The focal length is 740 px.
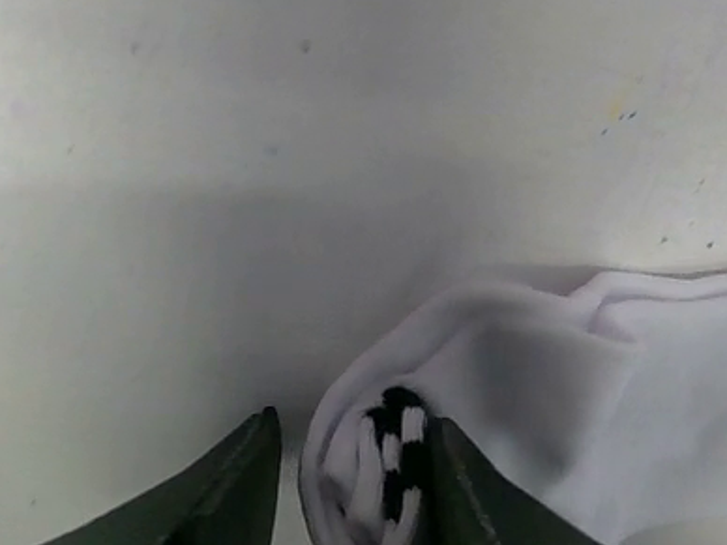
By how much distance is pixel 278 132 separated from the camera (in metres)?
0.123

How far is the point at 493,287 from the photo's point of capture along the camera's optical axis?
0.150m

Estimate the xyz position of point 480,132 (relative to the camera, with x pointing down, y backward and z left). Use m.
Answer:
(-0.025, -0.134, -0.021)

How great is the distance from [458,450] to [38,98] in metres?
0.085

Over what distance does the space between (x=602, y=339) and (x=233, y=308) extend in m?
0.081

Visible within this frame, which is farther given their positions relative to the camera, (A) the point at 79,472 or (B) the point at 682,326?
(B) the point at 682,326

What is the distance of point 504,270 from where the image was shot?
14.9 cm

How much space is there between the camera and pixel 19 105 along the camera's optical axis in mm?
110

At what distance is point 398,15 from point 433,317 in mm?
58

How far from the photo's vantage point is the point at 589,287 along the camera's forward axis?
0.157 metres

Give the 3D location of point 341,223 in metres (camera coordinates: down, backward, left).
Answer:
(-0.009, -0.134, 0.004)

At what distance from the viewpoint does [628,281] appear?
159 millimetres

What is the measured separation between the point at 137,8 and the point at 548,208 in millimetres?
81

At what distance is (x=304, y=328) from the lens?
14.2 cm

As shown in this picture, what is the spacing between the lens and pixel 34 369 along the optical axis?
0.426 ft

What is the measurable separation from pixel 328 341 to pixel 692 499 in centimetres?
12.4

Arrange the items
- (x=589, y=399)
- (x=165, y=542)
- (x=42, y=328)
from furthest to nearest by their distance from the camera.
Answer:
1. (x=589, y=399)
2. (x=42, y=328)
3. (x=165, y=542)

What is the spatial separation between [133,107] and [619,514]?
0.160 meters

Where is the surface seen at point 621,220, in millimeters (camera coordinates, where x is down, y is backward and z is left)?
(-11, -152, -53)

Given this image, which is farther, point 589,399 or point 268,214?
point 589,399

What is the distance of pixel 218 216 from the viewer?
127mm

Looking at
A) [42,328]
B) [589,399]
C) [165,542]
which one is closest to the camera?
[165,542]

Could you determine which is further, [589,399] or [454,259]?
[589,399]
